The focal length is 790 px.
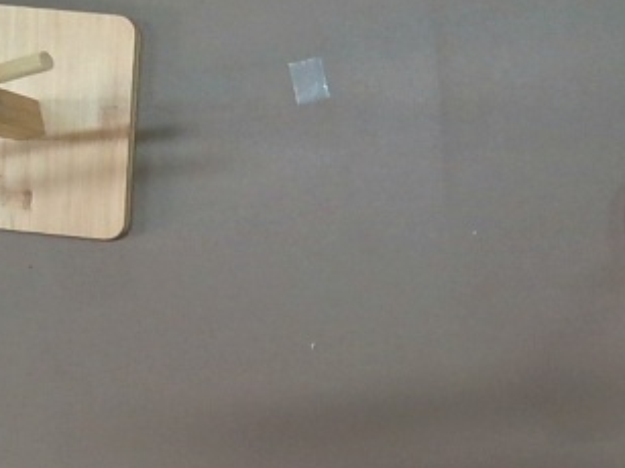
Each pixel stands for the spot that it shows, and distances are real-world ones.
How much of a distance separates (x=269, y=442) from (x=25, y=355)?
197 millimetres

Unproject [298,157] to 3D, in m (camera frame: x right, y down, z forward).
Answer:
(-0.009, -0.054, 0.583)

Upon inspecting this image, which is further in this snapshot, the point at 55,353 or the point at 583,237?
the point at 55,353

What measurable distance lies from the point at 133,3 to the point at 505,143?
28.5cm

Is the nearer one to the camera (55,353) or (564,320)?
(564,320)

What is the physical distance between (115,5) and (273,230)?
19.7 cm

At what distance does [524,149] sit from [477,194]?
4.6 centimetres

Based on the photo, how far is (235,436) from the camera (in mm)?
589

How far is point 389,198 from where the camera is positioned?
0.575 metres

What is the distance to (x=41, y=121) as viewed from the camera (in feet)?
1.946

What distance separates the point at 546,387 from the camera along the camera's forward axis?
0.562 metres

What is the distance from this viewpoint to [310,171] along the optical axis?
58.2cm

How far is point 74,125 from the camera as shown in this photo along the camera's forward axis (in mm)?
592

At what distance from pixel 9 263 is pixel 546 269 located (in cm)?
39.9

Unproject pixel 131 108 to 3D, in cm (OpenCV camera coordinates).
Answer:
(-12.8, -8.8, 58.8)

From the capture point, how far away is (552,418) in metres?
0.562

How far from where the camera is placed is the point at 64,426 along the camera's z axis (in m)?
0.604

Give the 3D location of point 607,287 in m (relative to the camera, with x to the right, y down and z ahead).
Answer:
(0.214, 0.039, 0.558)

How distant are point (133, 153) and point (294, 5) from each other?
15.7cm

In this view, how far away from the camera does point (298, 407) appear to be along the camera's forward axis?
1.913ft
